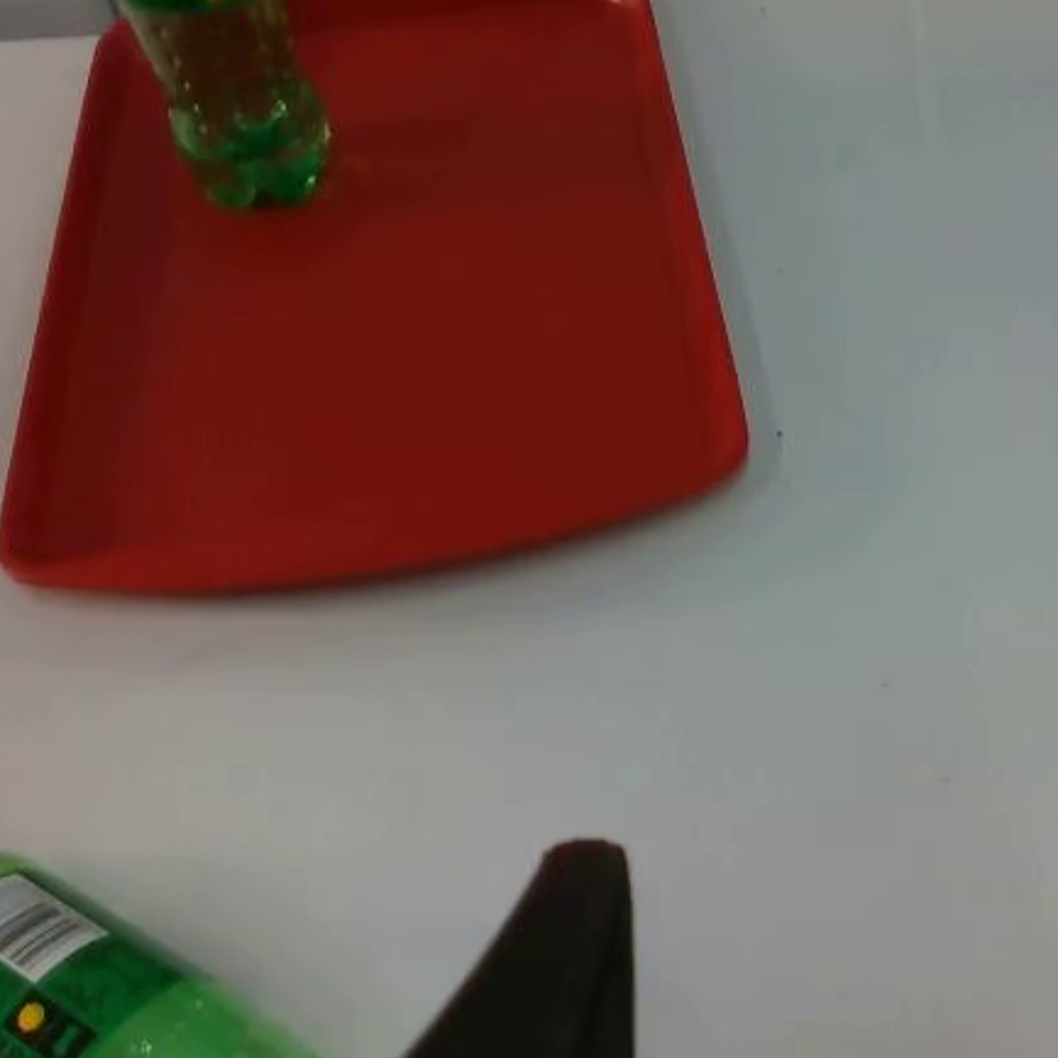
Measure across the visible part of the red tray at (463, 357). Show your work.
Physical span ≈ 25.6 cm
Opposite edges: (42, 310), (693, 201)
Span in the image = sqrt((693 - 42)^2 + (310 - 201)^2) = 660 px
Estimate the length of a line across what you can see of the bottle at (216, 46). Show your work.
Physical span ≈ 5.4 cm
Opposite edges: (154, 66), (289, 24)
Span in the image = sqrt((289 - 154)^2 + (66 - 24)^2) = 141 px
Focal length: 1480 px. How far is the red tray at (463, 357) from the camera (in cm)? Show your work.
Depth = focal length * physical span / span in the image = 1480 * 25.6 / 660 = 57.4 cm
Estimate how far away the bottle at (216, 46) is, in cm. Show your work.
Depth = focal length * physical span / span in the image = 1480 * 5.4 / 141 = 56.7 cm
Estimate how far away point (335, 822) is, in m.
0.440
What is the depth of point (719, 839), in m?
0.427
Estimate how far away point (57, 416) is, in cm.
54.9
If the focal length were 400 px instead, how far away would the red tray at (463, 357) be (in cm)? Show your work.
Depth = focal length * physical span / span in the image = 400 * 25.6 / 660 = 15.5 cm
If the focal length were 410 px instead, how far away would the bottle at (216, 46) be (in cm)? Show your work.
Depth = focal length * physical span / span in the image = 410 * 5.4 / 141 = 15.7 cm
